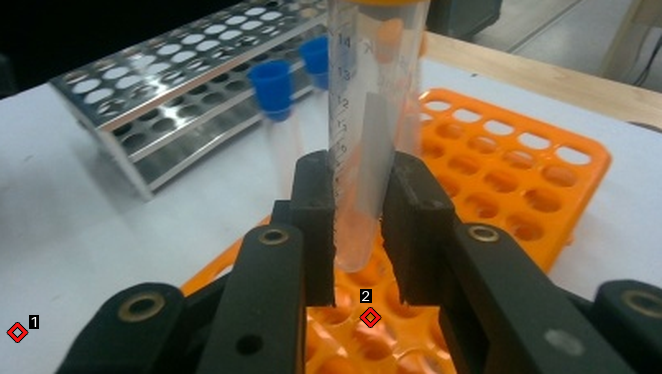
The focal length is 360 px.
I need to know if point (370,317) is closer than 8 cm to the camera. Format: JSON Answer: {"result": false}
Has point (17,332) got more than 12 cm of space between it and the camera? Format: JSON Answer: {"result": true}
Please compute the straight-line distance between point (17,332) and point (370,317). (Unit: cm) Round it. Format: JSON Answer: {"result_cm": 22}
